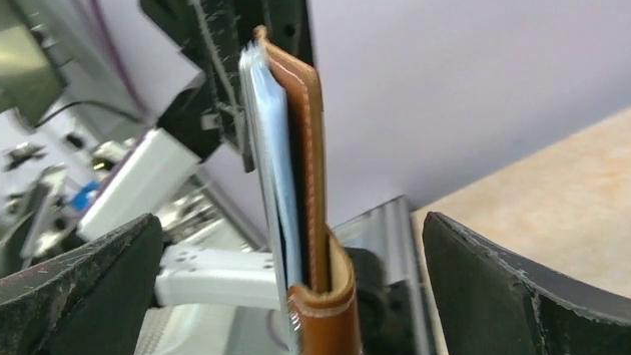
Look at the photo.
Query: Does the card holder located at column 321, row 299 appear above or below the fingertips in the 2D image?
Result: below
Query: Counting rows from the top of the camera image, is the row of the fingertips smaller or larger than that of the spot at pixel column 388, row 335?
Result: smaller
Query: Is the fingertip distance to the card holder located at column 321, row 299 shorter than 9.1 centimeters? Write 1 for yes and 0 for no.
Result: 1
